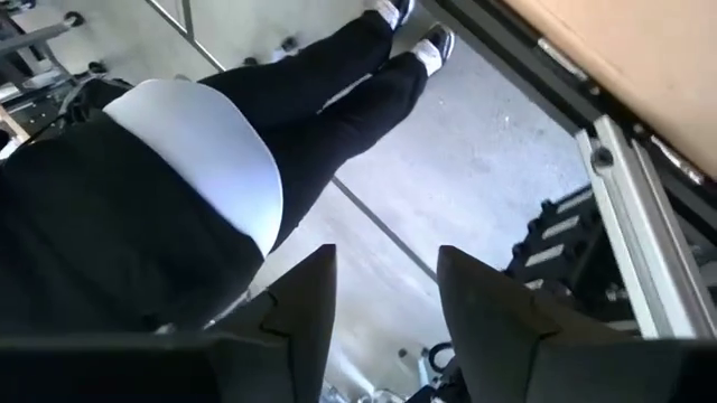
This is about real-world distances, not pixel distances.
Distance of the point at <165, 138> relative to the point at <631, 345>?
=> 24.4 inches
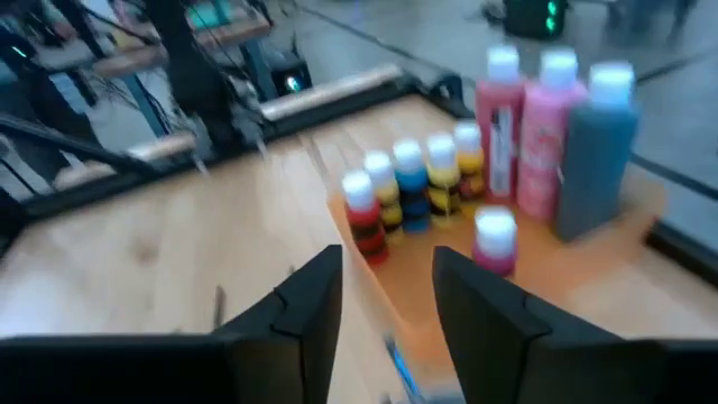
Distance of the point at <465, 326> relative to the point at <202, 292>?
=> 15.0 inches
